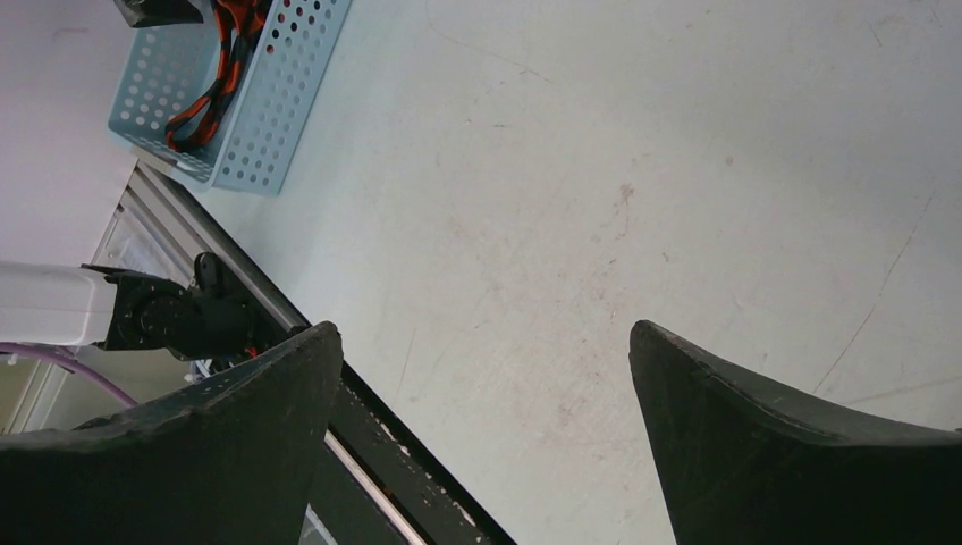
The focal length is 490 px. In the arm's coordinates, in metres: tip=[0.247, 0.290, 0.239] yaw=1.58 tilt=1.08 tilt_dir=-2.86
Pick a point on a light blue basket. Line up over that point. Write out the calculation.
Light blue basket: at (242, 164)
Where the gripper would land: (630, 334)
Offset right in the image ≈ -0.343 m
Offset up in the image ≈ 0.167 m
Image right, in the arm's axes = (cos(yaw), sin(yaw)) = (cos(1.58), sin(1.58)) = (-0.009, 1.000)
Image up, in the arm's axes = (-sin(yaw), cos(yaw)) = (-1.000, -0.009)
Move = offset right × image right + offset up × image up = -0.343 × (-0.009, 1.000) + 0.167 × (-1.000, -0.009) = (-0.164, -0.345) m
Goal = tip + move = (0.247, 0.290) + (-0.164, -0.345) = (0.083, -0.055) m
Distance to move = √((-0.164)² + (-0.345)²) = 0.382 m
Lined up already (within 0.02 m)? 0.382 ≥ 0.02, so no
